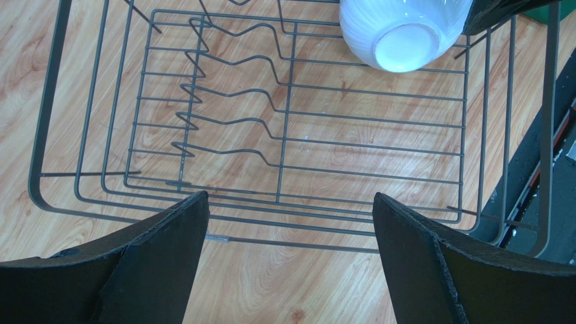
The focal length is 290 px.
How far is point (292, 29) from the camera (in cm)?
35.4
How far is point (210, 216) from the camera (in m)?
0.337
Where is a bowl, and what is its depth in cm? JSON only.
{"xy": [405, 33], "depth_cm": 23.9}
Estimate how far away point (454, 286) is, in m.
0.075
